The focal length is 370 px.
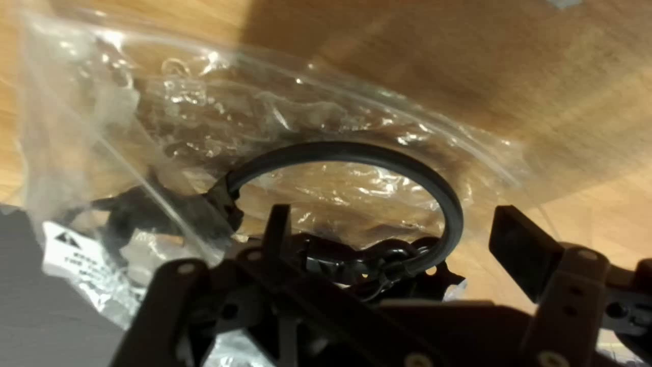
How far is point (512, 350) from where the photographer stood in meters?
0.08

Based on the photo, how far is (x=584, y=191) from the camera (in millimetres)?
161

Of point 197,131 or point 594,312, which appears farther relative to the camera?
point 197,131

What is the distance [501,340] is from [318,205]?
0.12m

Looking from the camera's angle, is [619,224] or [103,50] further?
[619,224]

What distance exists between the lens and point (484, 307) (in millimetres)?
96

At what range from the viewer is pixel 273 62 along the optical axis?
0.12 m

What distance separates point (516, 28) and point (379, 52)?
36 millimetres

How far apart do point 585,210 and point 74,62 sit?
0.22 m

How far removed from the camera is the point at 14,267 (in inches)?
17.69

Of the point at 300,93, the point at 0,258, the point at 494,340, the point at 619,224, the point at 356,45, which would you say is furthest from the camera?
the point at 0,258

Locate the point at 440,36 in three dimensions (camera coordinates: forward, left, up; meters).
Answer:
(0.101, -0.030, 0.040)

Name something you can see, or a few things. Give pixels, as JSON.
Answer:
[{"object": "clear crinkled plastic bag", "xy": [286, 107]}, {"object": "white warning label", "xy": [81, 260]}, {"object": "thick black cable", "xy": [336, 152]}]

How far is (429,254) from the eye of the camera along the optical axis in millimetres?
192

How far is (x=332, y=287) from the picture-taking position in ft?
0.30

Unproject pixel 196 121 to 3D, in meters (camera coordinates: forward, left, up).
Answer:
(0.147, 0.051, 0.025)

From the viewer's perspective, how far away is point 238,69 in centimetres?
12.1
